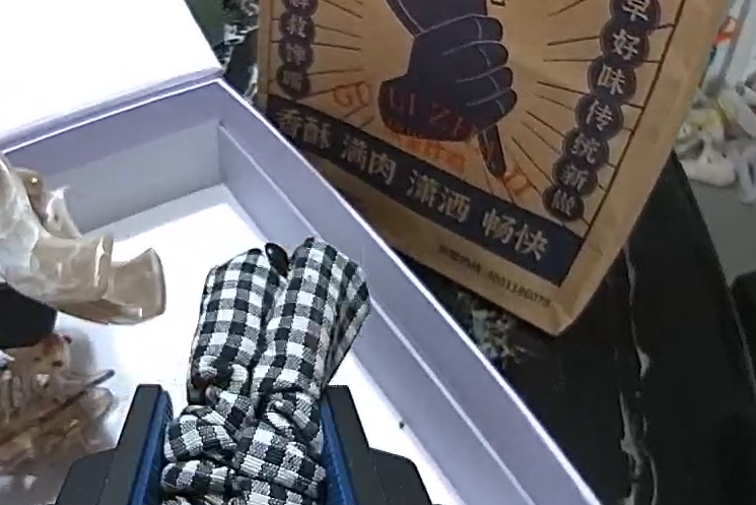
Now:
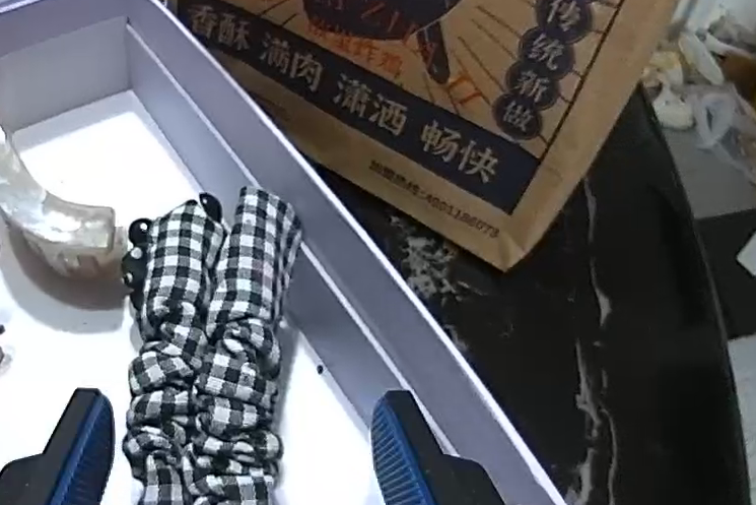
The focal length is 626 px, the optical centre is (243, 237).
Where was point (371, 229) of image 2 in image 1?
[440, 299]
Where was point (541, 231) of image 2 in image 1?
[586, 299]
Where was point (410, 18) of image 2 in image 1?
[472, 123]
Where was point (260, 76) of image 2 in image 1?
[341, 172]
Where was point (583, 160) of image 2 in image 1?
[620, 236]
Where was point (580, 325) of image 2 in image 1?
[623, 379]
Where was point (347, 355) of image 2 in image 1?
[423, 407]
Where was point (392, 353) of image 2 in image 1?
[465, 406]
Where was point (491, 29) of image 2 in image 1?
[539, 131]
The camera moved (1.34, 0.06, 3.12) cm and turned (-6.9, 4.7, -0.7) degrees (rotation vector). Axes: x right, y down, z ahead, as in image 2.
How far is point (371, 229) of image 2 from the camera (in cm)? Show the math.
Match in image 1: (440, 299)
Lens distortion: too large to triangulate
Depth ≈ 21.3 cm
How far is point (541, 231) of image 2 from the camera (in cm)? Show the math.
Match in image 1: (586, 299)
Lens distortion: too large to triangulate
Depth ≈ 18.3 cm
